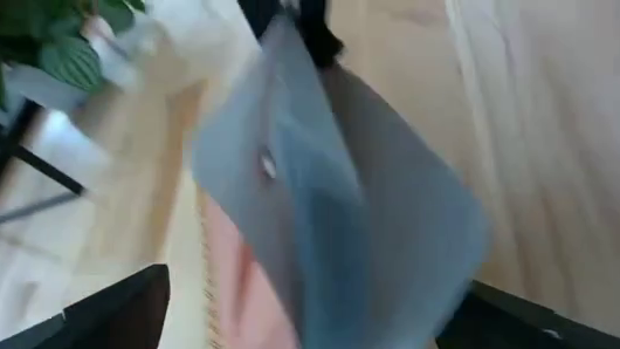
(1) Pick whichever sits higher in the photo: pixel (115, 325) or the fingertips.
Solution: The fingertips.
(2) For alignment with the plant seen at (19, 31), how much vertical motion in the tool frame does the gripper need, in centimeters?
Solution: Up by 9.8 centimetres.
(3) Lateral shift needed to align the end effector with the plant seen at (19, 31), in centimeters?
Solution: Left by 24.3 centimetres.
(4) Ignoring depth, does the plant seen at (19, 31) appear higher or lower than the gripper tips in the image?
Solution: Higher.
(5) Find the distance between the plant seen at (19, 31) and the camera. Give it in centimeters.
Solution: 35.9 centimetres.
